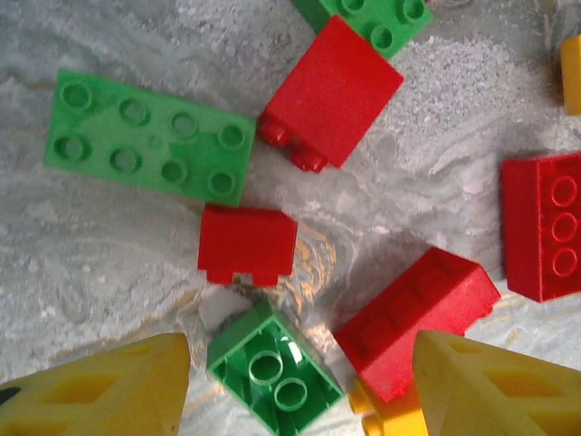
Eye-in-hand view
If objects were handed over in order from the top of the image to the bottom, which of the small red brick @ (x=247, y=243) or the small green two-stud brick @ (x=271, y=376) would be handed over last?
a) the small red brick b) the small green two-stud brick
b
If this photo were flipped upside down, would the small red brick @ (x=247, y=243) appear below the tilted red brick @ (x=413, y=318)?
a) yes b) no
a
In this frame rotated by 180 degrees, is the tilted red brick @ (x=413, y=318) to the left or right of the small red brick @ (x=247, y=243)?
a) right b) left
b
Dragging the mouse pointer from the tilted red brick @ (x=413, y=318) to the small green two-stud brick @ (x=271, y=376) in this image, which way would it move, right or left?
a) right b) left
b
